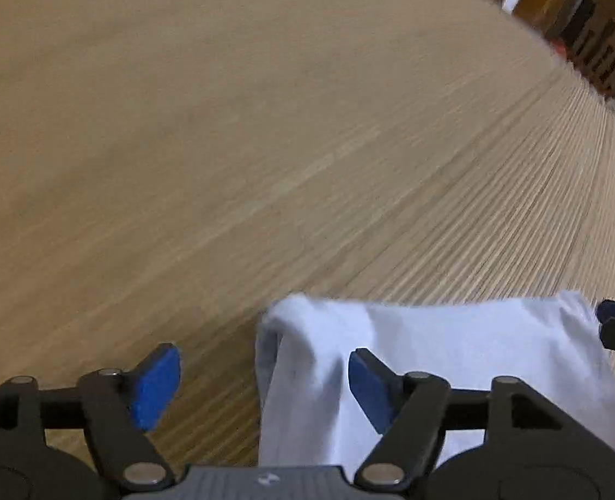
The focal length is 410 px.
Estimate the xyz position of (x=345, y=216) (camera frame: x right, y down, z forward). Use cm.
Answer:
(2.2, -1.9, 23.4)

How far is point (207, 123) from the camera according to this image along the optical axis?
0.239m

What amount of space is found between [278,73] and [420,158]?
118 millimetres

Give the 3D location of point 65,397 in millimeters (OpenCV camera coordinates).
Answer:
(-56, 35, 80)

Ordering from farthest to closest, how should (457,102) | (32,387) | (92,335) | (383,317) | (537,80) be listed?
(537,80) → (457,102) → (383,317) → (92,335) → (32,387)

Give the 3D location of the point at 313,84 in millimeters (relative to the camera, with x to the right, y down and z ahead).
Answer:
(6, -121, 283)

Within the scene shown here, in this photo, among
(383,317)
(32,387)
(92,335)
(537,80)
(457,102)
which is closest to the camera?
(32,387)

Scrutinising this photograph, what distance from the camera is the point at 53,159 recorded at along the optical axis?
0.649 ft

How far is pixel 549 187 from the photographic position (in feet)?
1.039

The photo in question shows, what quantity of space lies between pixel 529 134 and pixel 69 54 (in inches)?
16.03

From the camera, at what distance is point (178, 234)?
200 millimetres

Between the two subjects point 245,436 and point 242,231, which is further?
point 242,231

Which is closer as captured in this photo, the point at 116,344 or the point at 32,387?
the point at 32,387

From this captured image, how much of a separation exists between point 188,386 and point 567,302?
0.258 m

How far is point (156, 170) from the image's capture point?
0.699 ft

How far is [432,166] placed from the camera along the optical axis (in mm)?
276

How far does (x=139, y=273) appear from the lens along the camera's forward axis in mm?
185

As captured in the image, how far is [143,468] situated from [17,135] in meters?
0.232

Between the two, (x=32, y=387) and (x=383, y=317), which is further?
(x=383, y=317)

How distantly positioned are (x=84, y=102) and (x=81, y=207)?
0.084m

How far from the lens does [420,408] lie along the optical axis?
8.4cm

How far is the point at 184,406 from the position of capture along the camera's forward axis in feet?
0.540

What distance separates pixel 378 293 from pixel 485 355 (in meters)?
0.076
